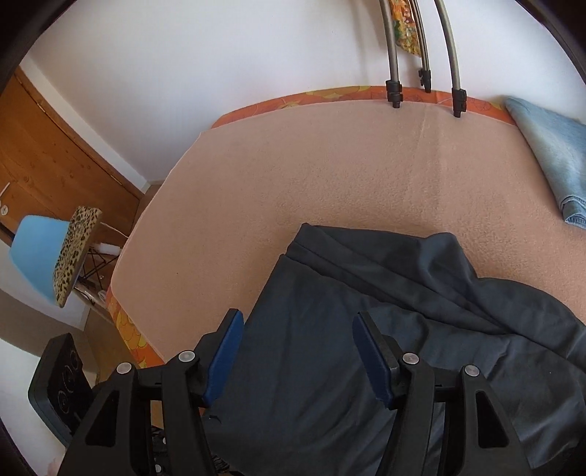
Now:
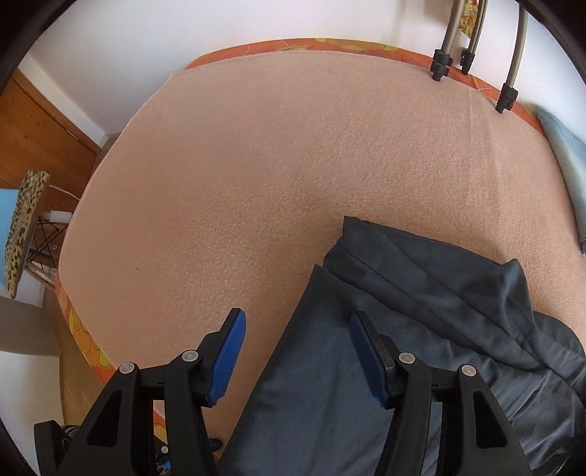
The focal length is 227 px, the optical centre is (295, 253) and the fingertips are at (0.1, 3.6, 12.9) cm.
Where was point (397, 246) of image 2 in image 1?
[332, 237]
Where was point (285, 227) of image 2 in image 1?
[269, 236]
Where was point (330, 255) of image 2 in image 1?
[289, 247]
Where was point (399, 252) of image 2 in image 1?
[333, 240]
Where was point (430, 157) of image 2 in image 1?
[375, 173]
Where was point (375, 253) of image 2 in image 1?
[315, 243]
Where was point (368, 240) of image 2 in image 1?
[312, 235]
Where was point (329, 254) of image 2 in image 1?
[289, 247]
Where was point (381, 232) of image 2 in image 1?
[321, 230]
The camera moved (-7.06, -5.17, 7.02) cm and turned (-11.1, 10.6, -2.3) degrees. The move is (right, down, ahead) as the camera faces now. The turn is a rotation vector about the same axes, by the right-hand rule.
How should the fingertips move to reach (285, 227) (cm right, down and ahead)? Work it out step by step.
Match in image 1: (269, 236)
Lens distortion: small
With the camera's turn undone = (269, 236) rotated by (11.1, -10.6, 2.3) degrees = (225, 187)
Disparity in x = 225 - 285 = -60 px
Pixels from centre = 225 - 295 = -70 px
Depth = (focal length · move right - pixels from centre · move ahead) / disparity = (227 · (-7.06) - (-70) · 7.02) / (-60) = (-1602.62 - (-491.4)) / (-60) = -1111.22 / (-60) = 18.5 cm
Right of the camera = (x - centre x) · depth / focal length = (285 - 295) · 18.5 / 227 = -0.8 cm
Down from the camera = (y - centre y) · depth / focal length = (227 - 253) · 18.5 / 227 = -2.1 cm
From the fingertips = (right, down, depth) - fingertips = (-0.8, -2.1, 18.5) - (0.1, 3.6, 12.9) = (-0.9, -5.7, 5.6) cm
Between the fingers? no
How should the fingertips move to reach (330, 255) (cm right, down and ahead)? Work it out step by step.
Match in image 1: (289, 247)
Lens distortion: small
With the camera's turn undone = (289, 247) rotated by (11.1, -10.6, 2.3) degrees = (247, 200)
Disparity in x = 247 - 330 = -83 px
Pixels from centre = 247 - 295 = -48 px
Depth = (focal length · move right - pixels from centre · move ahead) / disparity = (227 · (-7.06) - (-48) · 7.02) / (-83) = (-1602.62 - (-336.96)) / (-83) = -1265.66 / (-83) = 15.2 cm
Right of the camera = (x - centre x) · depth / focal length = (330 - 295) · 15.2 / 227 = 2.3 cm
Down from the camera = (y - centre y) · depth / focal length = (255 - 253) · 15.2 / 227 = 0.1 cm
From the fingertips = (right, down, depth) - fingertips = (2.3, 0.1, 15.2) - (0.1, 3.6, 12.9) = (2.2, -3.5, 2.3) cm
Between the fingers? no
